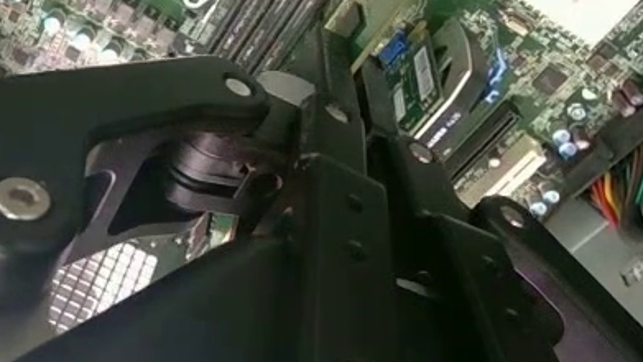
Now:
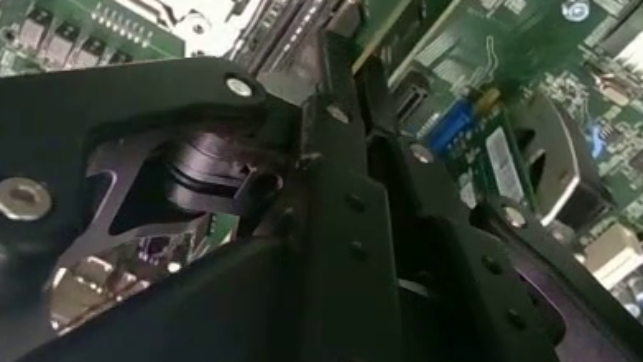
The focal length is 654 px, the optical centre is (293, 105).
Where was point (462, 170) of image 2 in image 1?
[397, 80]
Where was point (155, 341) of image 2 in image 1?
on the gripper
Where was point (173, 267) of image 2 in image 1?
hidden
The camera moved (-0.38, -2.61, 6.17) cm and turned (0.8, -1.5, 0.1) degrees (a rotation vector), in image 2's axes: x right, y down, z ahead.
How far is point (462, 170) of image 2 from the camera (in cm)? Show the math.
Match in image 1: (397, 80)
Lens distortion: small
With the camera's turn undone = (397, 80) rotated by (-0.8, 1.5, -0.1) degrees = (415, 89)
Parallax in y = 89 − 170 = -81 px
Pixels from centre = 89 − 105 = -16 px
Depth = (focal length × move down − pixels from centre × move ahead) / parallax = (654 × (-2.61) − (-16) × 6.17) / (-81) = (-1706.94 − (-98.72)) / (-81) = -1608.22 / (-81) = 19.9 cm
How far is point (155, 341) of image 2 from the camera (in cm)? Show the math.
Match in image 1: it moves with the camera, so can't triangulate
Depth by eye ≈ 6.8 cm
